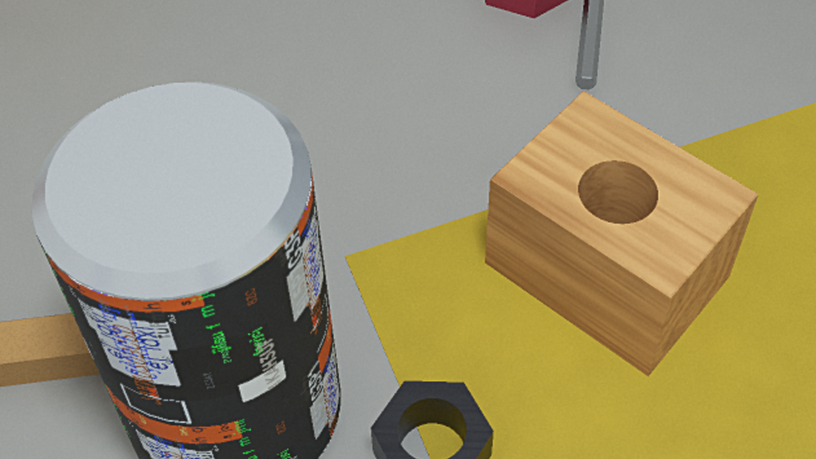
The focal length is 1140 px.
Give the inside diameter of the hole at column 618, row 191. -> About 2.6 cm.
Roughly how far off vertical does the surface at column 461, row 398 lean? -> About 89 deg.
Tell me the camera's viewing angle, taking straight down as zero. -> About 36 deg.
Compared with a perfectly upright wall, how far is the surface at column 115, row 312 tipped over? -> About 0 deg.
